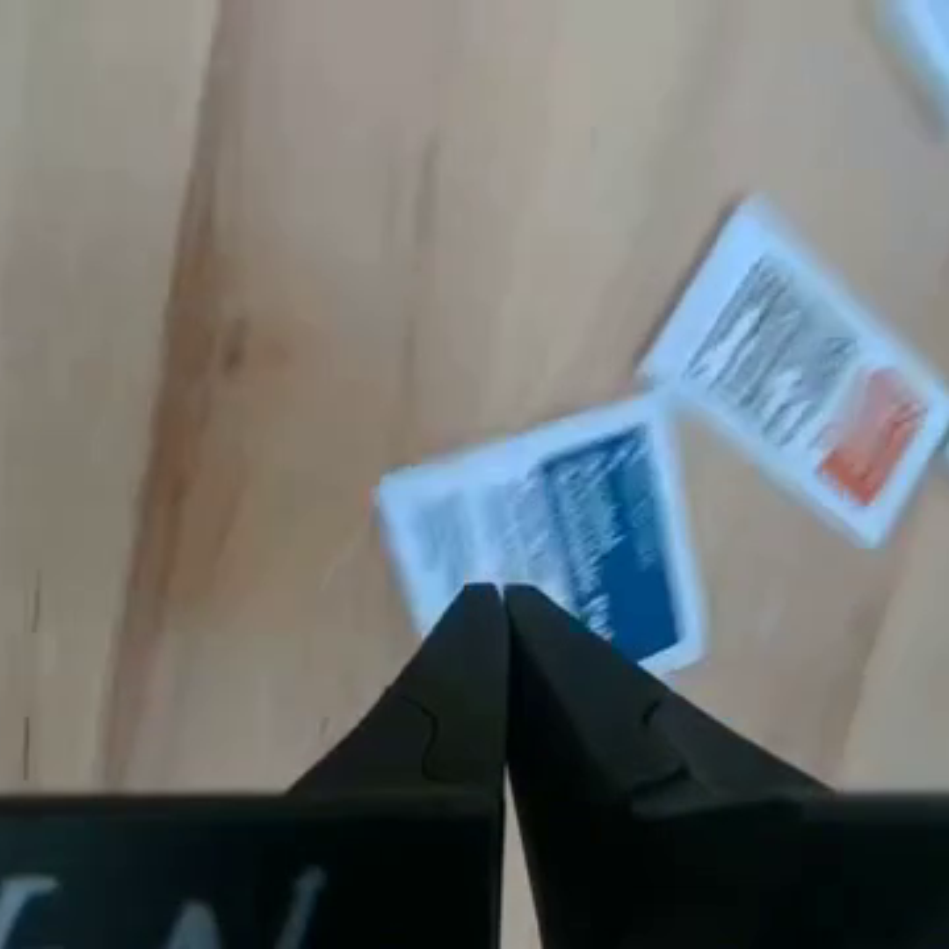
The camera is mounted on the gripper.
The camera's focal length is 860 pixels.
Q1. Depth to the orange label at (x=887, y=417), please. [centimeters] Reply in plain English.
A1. The estimated depth of the orange label at (x=887, y=417) from the camera is 15.2 cm.

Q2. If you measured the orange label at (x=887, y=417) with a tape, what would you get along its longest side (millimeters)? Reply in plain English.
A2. Lengthwise, the orange label at (x=887, y=417) comes in at around 22 mm.

